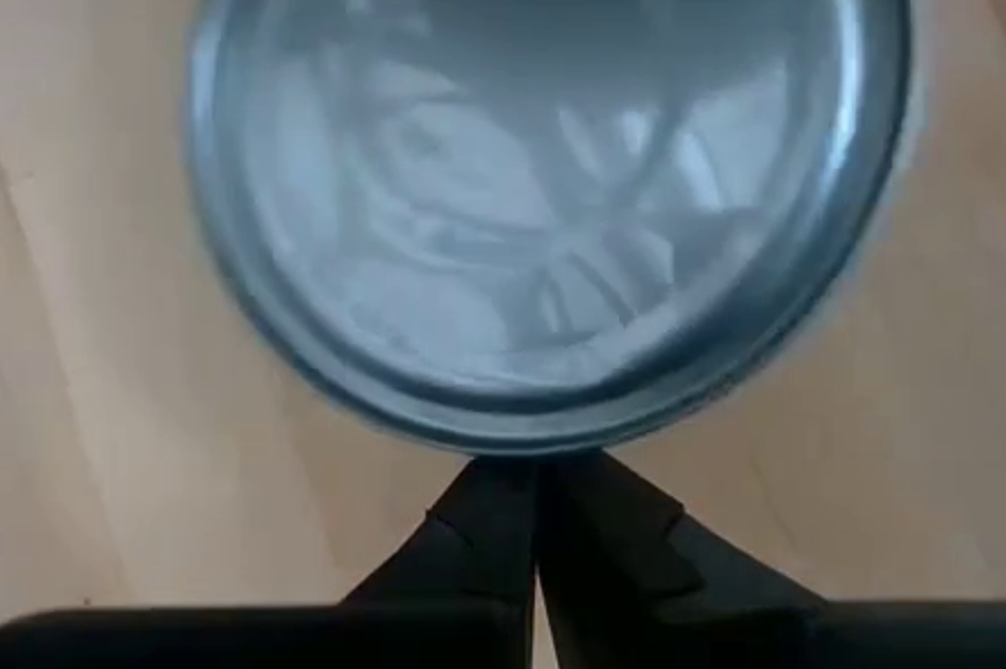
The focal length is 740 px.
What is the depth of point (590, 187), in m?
0.092
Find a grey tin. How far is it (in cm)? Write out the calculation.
Location: (549, 117)
Edge pixels: (194, 184), (888, 184)
Span in the image = 888 − 194 = 694 px
Real span ≈ 8.5 cm
Distance from the camera = focal length × real span / span in the image = 740 × 8.5 / 694 = 9.1 cm
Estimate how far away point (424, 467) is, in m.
0.124
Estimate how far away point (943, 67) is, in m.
0.101
